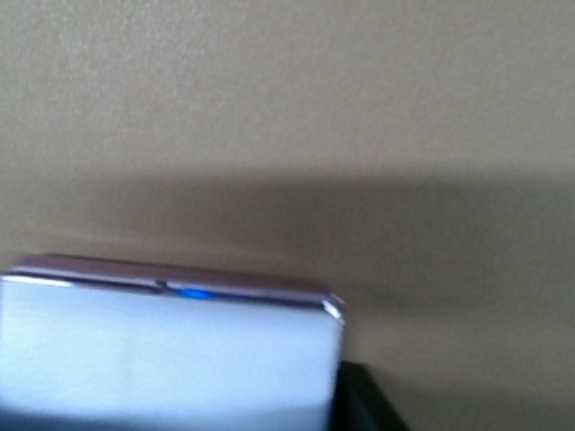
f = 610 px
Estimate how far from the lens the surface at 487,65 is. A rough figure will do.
approx. 14 cm
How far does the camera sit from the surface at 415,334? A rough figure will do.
approx. 15 cm
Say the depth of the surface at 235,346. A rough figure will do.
approx. 13 cm
